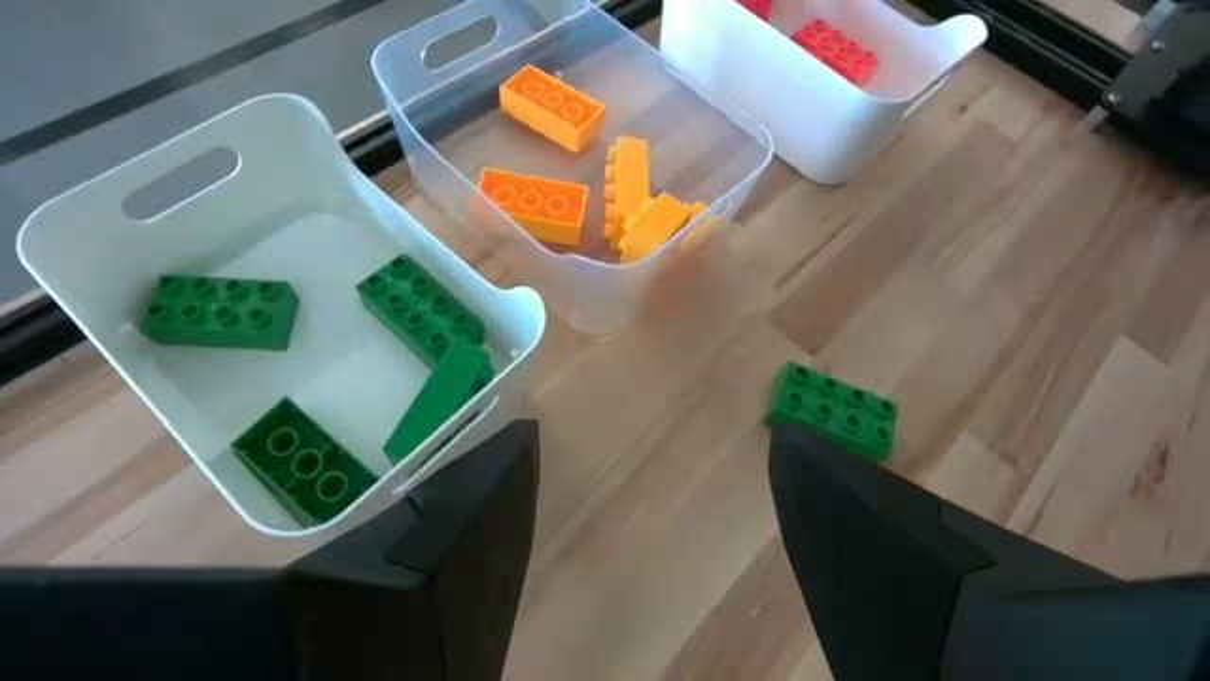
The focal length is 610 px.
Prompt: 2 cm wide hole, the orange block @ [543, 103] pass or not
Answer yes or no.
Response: no

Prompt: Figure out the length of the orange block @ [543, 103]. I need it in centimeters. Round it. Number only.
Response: 7

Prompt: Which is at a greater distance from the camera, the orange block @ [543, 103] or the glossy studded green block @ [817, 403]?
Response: orange block

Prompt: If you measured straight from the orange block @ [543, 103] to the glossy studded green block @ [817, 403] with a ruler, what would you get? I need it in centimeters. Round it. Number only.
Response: 26

